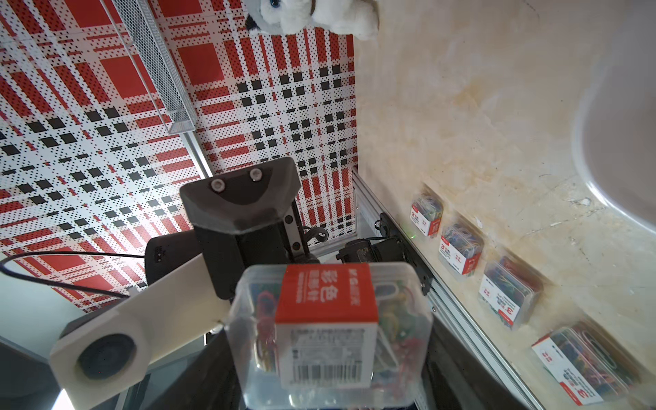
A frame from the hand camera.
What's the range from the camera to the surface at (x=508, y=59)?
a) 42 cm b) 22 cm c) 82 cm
b

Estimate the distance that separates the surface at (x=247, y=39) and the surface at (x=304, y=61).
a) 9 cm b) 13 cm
b

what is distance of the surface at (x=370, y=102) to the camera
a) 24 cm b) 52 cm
b

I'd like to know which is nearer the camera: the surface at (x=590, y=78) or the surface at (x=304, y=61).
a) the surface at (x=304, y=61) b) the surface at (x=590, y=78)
b

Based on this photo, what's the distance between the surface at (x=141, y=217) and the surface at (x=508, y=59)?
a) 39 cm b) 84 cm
b

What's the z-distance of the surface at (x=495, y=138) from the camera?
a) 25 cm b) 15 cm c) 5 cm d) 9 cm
a

